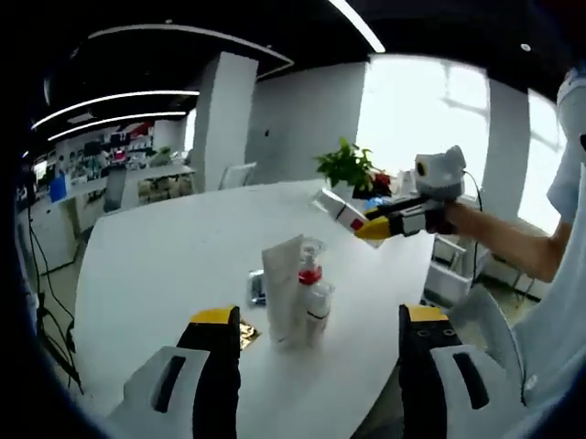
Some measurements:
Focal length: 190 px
Operator: Distance of point 181,133 relative to point 364,165?
Options: 2.88 meters | 5.85 meters
Robot: 5.85 meters
Operator: Let me know the depth of point 181,133.
Options: 9.45 meters | 20.44 meters | 4.37 meters
Robot: 4.37 meters
Operator: How much distance separates the camera from point 364,165?
Options: 1.08 meters | 0.35 meters | 0.61 meters
Robot: 1.08 meters
Operator: Would point 367,231 be farther from the viewpoint than point 385,119?
Options: Yes | No
Robot: No
Operator: Which is closer to where the photo was taken from, point 455,112 or point 342,80?
Options: point 342,80 | point 455,112
Robot: point 455,112
Operator: What's the camera depth reading for point 379,121?
Options: 4.19 meters | 5.87 meters | 2.14 meters | 2.99 meters
Robot: 2.14 meters
Operator: How far apart, point to point, are point 379,121 and point 367,231?
Options: 0.62 meters | 0.31 meters | 2.45 meters | 1.23 meters
Robot: 2.45 meters
